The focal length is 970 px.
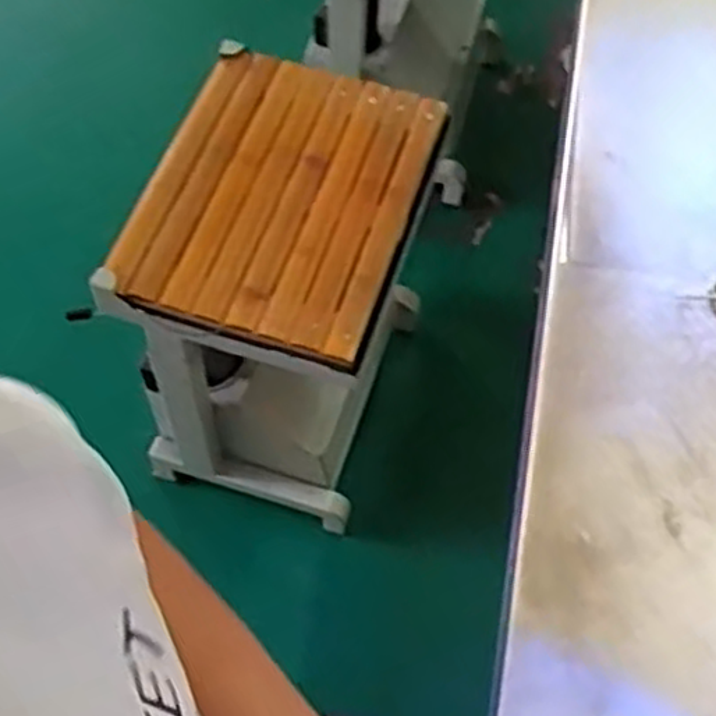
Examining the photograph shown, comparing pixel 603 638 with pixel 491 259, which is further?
pixel 491 259

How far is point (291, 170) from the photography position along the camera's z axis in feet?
3.49

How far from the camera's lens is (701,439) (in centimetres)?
63.8

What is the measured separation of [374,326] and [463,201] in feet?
2.34

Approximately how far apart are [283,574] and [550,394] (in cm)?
85.8

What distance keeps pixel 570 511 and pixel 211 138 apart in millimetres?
649

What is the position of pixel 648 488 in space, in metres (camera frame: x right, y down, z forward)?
(0.185, 0.083, 0.617)

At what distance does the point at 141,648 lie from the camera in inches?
14.48

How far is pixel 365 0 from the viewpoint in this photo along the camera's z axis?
1391 millimetres

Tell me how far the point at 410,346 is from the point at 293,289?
60.2 cm

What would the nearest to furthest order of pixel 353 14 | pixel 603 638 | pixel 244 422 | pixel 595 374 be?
pixel 603 638 → pixel 595 374 → pixel 244 422 → pixel 353 14

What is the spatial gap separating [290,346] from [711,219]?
1.356 feet

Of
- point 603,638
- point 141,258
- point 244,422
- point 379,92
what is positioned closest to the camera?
point 603,638

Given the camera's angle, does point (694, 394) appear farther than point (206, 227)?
No

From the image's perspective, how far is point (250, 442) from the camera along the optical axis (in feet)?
4.17

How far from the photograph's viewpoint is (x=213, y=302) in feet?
3.22

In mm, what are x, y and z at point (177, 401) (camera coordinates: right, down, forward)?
(-232, 57, 1259)

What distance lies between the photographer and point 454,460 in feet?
4.69

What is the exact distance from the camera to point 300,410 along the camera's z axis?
1205 mm

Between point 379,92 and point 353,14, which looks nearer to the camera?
point 379,92

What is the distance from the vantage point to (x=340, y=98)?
43.24 inches

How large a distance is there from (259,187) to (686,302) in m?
0.52

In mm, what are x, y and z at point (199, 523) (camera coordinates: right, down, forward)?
(-227, 238, 1406)
